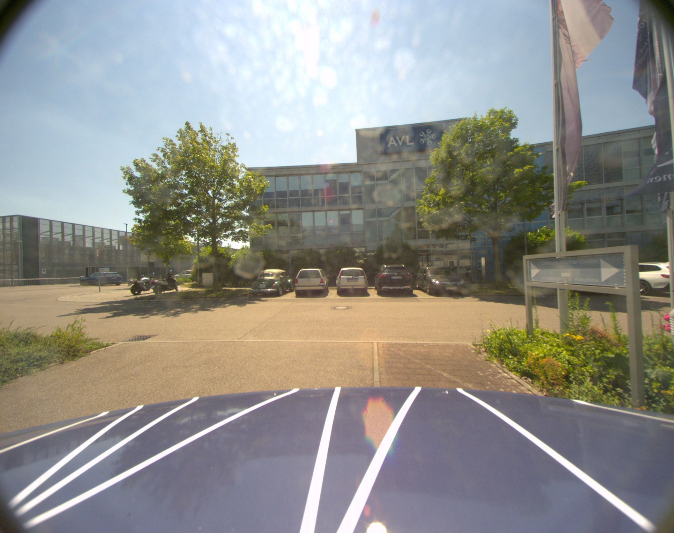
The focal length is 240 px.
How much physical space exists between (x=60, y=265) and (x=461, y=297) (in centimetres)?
5071

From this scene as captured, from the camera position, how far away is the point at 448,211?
14122mm

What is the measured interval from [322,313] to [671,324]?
7.99 m

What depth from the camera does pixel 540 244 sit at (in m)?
16.5

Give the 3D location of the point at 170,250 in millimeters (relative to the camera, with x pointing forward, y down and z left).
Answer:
(22071, -1762, 15650)

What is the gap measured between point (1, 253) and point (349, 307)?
48977 mm

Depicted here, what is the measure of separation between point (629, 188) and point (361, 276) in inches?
927

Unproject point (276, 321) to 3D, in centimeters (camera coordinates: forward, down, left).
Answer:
(772, 170, 200)

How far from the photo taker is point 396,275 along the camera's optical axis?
12.1 m

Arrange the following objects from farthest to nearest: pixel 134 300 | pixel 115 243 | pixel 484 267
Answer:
pixel 115 243 → pixel 484 267 → pixel 134 300

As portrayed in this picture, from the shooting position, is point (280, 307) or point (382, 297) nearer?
point (280, 307)

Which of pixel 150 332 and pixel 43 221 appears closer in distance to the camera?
pixel 150 332

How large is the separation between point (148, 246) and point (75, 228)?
92.1 ft

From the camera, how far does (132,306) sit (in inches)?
434

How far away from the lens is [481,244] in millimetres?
21272

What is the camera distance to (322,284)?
12.4 metres

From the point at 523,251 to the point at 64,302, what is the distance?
28.4 m

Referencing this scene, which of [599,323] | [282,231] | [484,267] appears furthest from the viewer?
[282,231]

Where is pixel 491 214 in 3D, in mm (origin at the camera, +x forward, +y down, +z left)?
(11595, -2658, -7490)

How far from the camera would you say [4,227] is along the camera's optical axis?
30.4 meters

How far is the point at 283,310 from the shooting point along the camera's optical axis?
9.52 meters

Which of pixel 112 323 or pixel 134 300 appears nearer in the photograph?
pixel 112 323

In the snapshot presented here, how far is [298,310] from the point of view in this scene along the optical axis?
9.34m
